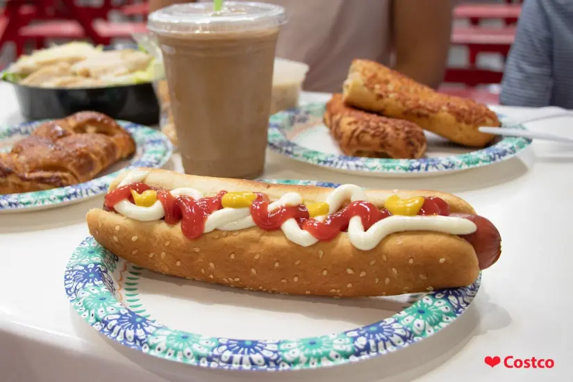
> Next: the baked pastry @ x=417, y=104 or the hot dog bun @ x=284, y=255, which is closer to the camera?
hot dog bun
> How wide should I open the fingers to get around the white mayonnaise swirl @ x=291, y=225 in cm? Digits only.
2.5
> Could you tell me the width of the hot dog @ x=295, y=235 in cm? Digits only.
5.5
